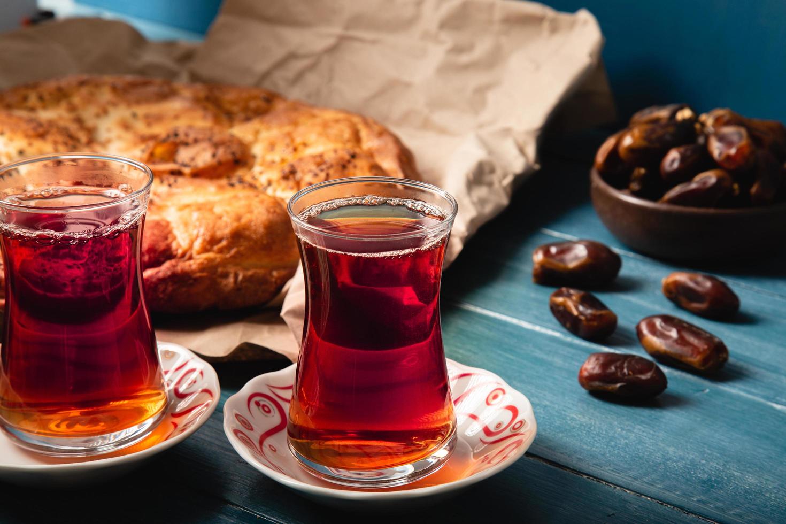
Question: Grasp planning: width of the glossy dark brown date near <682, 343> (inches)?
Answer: 0.7

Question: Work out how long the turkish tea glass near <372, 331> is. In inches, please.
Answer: 4.0

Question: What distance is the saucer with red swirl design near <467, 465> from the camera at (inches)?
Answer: 16.3

